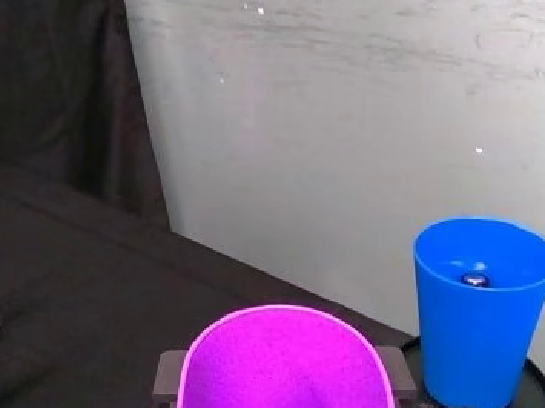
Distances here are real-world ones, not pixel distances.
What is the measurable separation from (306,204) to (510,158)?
0.32m

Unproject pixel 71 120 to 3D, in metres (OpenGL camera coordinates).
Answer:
(-0.308, 0.128, -0.904)

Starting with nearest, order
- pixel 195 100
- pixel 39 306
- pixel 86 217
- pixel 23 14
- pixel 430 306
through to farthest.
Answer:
pixel 430 306, pixel 39 306, pixel 86 217, pixel 23 14, pixel 195 100

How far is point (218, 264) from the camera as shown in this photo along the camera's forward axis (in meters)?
0.60

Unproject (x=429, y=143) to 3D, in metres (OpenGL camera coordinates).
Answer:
(0.191, 0.075, -0.751)

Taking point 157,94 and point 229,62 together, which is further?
point 157,94

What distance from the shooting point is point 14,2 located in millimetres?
787

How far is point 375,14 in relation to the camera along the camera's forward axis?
2.374 feet

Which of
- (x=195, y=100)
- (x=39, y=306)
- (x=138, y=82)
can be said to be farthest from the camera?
(x=138, y=82)

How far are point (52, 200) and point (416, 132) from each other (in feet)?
1.50

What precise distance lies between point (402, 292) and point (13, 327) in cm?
54.6

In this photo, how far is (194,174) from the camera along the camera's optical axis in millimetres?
1061

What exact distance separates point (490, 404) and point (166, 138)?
2.790ft

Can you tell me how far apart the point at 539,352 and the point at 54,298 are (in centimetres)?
58.7

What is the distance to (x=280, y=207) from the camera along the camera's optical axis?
963mm

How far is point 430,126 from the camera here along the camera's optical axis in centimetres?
73.9

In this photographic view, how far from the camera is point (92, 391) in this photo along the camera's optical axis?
0.46 m

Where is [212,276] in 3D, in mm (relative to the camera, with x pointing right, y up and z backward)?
(-58, -70, -584)

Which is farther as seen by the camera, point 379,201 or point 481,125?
point 379,201

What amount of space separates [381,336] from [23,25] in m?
0.64

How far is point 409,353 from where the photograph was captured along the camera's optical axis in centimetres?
34.5

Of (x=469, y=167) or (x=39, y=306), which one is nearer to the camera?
(x=39, y=306)

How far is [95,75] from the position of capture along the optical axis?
2.982 feet
